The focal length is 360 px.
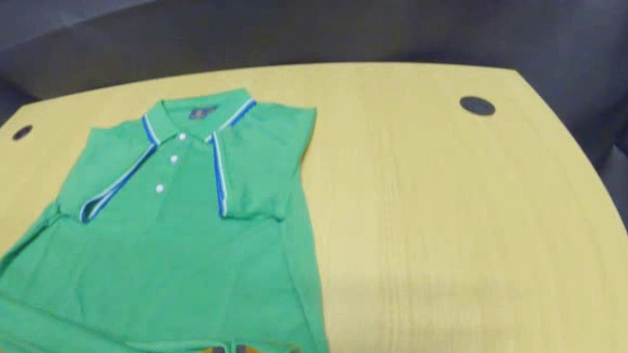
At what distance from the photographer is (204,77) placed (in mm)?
593

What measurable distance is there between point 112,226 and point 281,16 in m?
0.441

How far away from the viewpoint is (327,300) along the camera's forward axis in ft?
0.877

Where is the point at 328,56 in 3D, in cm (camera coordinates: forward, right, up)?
(57.8, 3.5, 23.6)

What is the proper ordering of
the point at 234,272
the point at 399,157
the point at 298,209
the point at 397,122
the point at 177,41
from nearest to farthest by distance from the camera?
the point at 234,272
the point at 298,209
the point at 399,157
the point at 397,122
the point at 177,41

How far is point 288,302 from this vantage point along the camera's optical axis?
0.266m

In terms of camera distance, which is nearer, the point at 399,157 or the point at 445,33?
the point at 399,157

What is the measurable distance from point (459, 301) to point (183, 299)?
0.776ft

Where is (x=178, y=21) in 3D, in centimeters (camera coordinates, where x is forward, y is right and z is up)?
(51.5, -21.4, 31.1)

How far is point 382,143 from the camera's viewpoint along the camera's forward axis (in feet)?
1.364

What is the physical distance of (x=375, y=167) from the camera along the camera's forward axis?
1.260ft

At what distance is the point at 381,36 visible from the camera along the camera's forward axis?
542mm

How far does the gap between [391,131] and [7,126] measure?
809mm

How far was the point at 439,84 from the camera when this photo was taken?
1.711 ft

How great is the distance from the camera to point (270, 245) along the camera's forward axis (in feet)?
1.018

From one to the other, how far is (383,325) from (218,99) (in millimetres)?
426

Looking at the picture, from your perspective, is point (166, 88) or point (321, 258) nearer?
point (321, 258)

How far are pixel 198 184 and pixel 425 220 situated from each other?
24.6 cm

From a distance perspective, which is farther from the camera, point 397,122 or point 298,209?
point 397,122

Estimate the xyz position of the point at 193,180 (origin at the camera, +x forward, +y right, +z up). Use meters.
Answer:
(0.382, -0.137, -0.004)

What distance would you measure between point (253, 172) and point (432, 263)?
8.49 inches

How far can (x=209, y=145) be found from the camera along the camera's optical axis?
1.417 ft

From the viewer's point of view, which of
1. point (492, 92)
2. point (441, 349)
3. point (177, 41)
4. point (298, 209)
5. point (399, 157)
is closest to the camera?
point (441, 349)
